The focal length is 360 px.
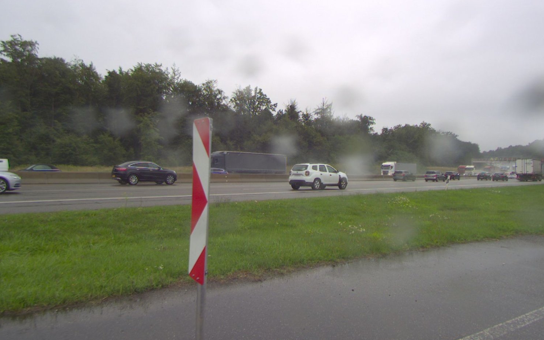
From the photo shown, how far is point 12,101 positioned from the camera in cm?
7200

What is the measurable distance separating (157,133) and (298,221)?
7139cm

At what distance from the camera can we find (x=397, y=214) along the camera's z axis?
37.3 ft

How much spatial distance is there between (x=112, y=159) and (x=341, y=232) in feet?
236

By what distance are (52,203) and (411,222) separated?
30.6 ft

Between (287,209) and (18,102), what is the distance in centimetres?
8261

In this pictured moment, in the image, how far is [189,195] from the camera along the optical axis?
2242 mm

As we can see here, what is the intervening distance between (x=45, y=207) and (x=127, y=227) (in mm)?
2635

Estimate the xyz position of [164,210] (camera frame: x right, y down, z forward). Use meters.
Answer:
(-2.75, 0.99, 9.03)

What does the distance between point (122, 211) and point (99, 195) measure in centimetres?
475

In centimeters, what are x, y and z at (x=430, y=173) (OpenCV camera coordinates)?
(2333, 53, 5461)

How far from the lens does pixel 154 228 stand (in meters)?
7.66

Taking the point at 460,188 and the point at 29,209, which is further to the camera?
the point at 460,188

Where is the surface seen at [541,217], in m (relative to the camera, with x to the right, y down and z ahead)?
(7.57, 1.28, 10.58)

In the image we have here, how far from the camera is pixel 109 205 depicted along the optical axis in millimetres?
8680

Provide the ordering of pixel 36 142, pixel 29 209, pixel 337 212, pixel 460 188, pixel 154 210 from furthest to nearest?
pixel 36 142 → pixel 460 188 → pixel 337 212 → pixel 154 210 → pixel 29 209

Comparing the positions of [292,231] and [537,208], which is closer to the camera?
[292,231]

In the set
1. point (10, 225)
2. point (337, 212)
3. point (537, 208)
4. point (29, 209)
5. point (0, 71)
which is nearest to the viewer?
point (10, 225)

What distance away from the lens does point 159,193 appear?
44.9 feet

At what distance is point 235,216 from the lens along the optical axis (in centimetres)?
932

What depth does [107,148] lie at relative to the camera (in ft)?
241

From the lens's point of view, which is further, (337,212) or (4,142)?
(4,142)

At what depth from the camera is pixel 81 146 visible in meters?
65.1
